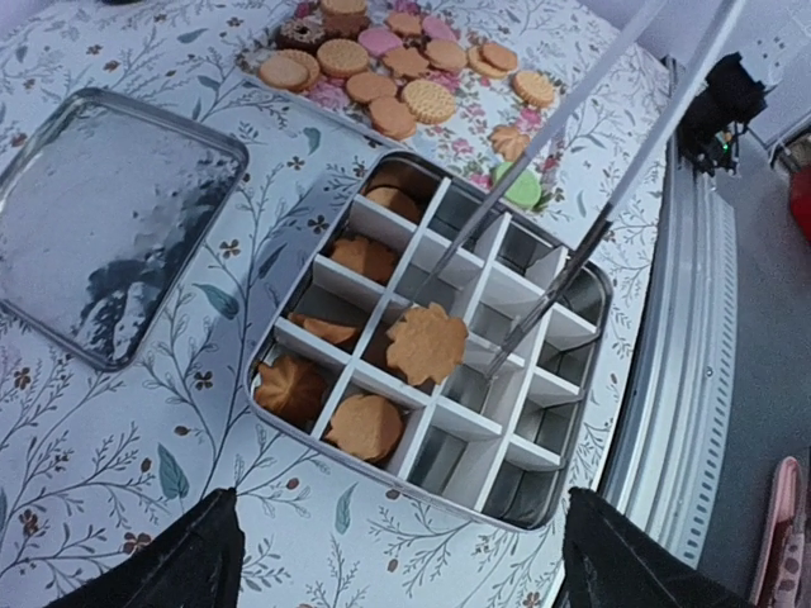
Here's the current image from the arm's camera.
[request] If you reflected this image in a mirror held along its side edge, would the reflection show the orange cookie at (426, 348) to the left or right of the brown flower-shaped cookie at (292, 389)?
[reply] Left
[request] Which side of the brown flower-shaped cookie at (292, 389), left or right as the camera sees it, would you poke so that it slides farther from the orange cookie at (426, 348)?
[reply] Right
